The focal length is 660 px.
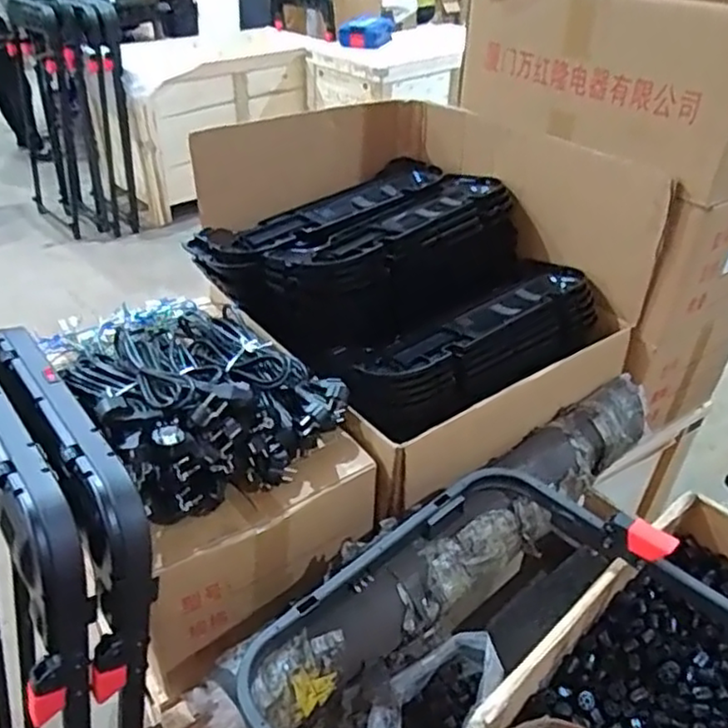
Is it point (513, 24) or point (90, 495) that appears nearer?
point (90, 495)

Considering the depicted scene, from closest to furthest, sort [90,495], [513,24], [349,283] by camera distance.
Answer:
[90,495] < [349,283] < [513,24]

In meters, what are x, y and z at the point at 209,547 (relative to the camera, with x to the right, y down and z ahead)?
(-0.184, 0.219, 0.779)

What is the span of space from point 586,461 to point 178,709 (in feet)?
2.258

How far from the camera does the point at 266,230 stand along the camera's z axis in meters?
1.168

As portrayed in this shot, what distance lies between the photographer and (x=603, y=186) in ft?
3.590

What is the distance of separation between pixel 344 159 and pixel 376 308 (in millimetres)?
429

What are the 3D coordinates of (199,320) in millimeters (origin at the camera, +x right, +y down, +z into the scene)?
(-263, -68, 1066)

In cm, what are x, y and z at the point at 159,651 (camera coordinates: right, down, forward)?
(-25.5, 35.9, 81.0)

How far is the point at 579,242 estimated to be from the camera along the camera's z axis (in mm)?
1145

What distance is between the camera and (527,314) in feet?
3.482

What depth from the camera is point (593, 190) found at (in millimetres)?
1109

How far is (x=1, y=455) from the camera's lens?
2.396ft

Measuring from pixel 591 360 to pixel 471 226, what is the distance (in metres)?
0.308

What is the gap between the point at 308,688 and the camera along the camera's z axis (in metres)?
0.728

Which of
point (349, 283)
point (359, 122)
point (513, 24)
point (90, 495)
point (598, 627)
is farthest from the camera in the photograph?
point (359, 122)

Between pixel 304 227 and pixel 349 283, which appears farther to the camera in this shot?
pixel 304 227

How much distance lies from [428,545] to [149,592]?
13.68 inches

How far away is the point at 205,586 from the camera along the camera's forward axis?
793 mm

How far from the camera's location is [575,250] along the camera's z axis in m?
1.152

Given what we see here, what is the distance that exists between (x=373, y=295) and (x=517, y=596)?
55.4 centimetres

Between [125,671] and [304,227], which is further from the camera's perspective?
[304,227]

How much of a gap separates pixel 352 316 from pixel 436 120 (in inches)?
22.52
